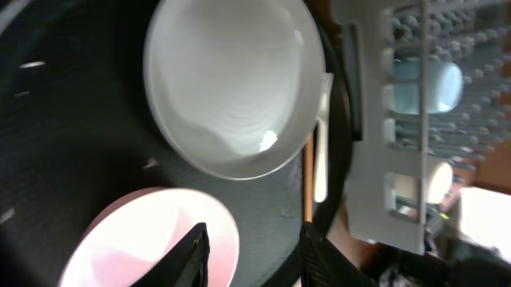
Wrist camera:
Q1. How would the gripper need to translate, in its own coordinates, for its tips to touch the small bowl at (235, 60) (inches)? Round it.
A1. left 1, up 1 and forward 7

